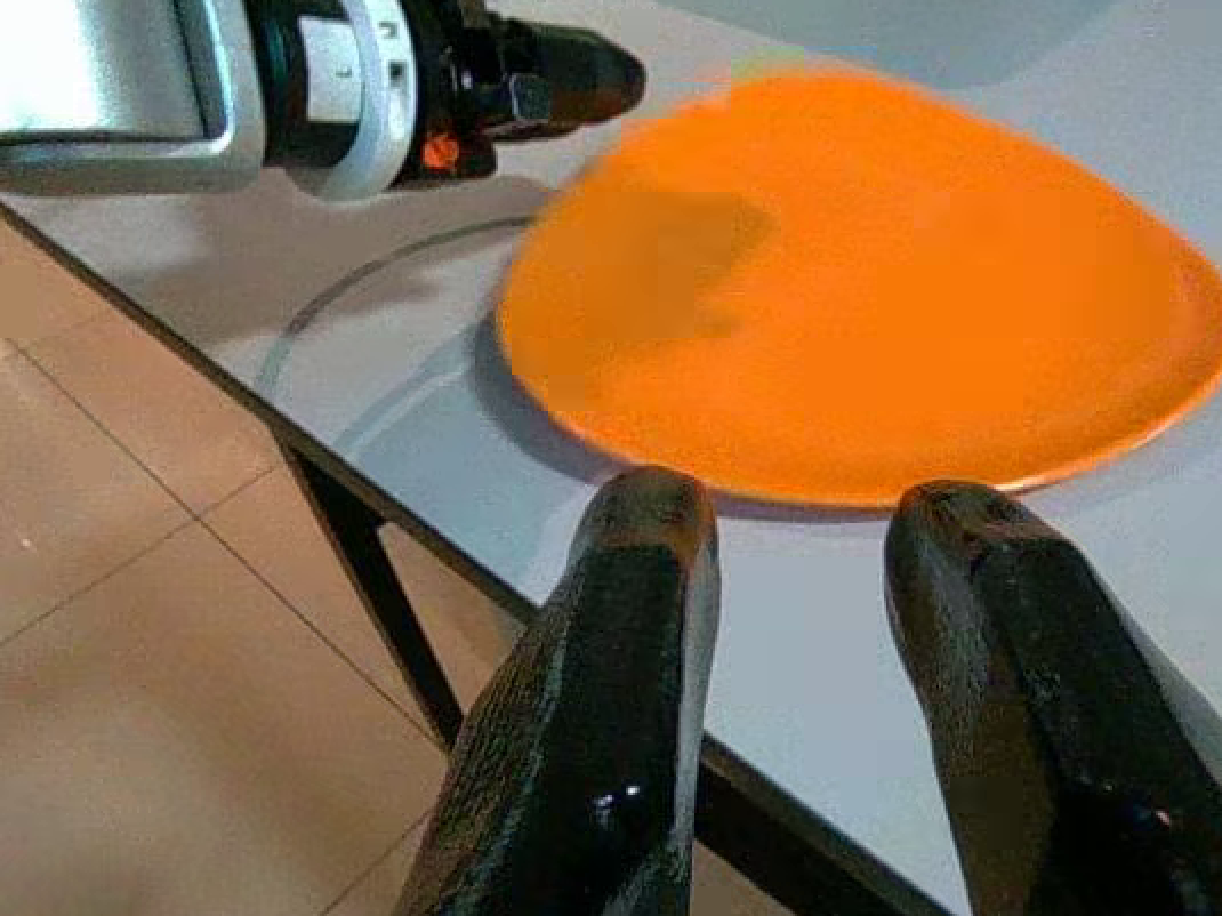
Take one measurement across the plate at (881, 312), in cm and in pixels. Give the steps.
Actual size ≈ 22.2 cm
Edges: (556, 201), (1183, 416)
Apparent size = √((1183 − 556)² + (416 − 201)²) = 663 px
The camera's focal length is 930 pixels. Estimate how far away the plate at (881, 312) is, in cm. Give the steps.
Depth = focal length × actual size / apparent size = 930 × 22.2 / 663 = 31.1 cm
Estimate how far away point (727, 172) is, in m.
0.363
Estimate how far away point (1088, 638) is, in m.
0.066
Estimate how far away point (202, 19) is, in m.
0.200
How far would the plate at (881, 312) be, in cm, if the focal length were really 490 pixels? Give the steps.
Depth = focal length × actual size / apparent size = 490 × 22.2 / 663 = 16.4 cm
